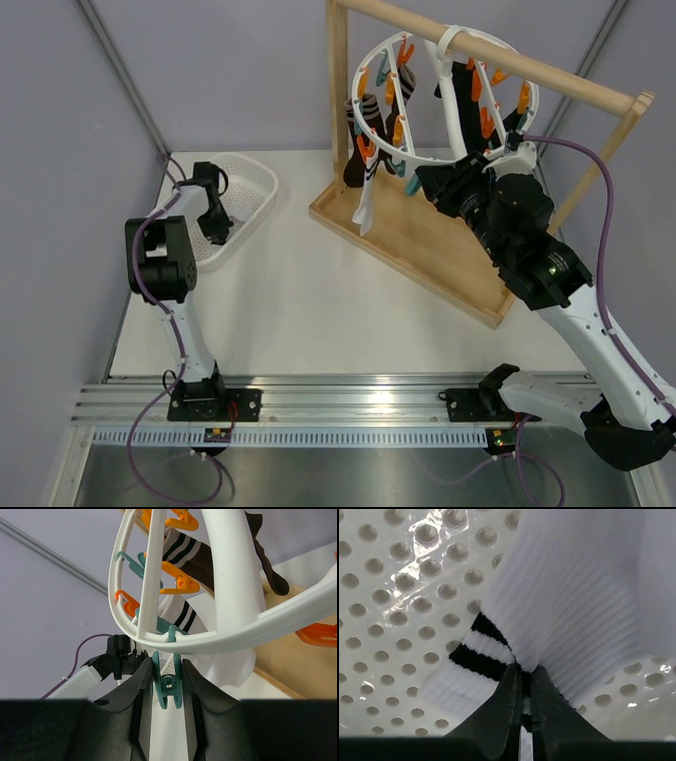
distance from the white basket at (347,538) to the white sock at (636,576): 10.4 cm
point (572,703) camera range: 15.4 cm
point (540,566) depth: 12.5 cm
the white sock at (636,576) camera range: 12.6 cm
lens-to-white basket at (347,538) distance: 13.4 cm
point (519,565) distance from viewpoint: 12.6 cm
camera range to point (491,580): 13.4 cm
